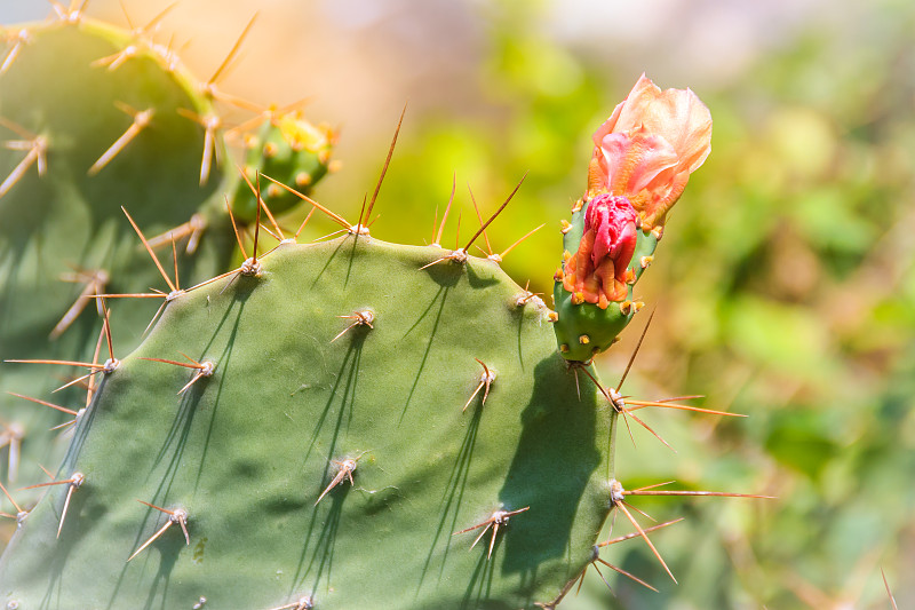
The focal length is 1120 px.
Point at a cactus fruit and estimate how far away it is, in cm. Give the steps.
Location: (625, 212)
Endpoints: (567, 358), (673, 90)
Span in the image = √((673 - 567)² + (358 - 90)²) = 288 px
Actual span ≈ 7.3 cm
Depth = focal length · actual span / span in the image = 1120 · 7.3 / 288 = 28.4 cm
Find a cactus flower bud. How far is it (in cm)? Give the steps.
Location: (650, 149)
Endpoints: (623, 195), (685, 89)
Span in the image = √((685 - 623)² + (195 - 89)²) = 123 px
Actual span ≈ 3.1 cm
Depth = focal length · actual span / span in the image = 1120 · 3.1 / 123 = 28.2 cm
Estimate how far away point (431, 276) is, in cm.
31.1
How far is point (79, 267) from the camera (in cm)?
38.4
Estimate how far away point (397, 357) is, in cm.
31.4
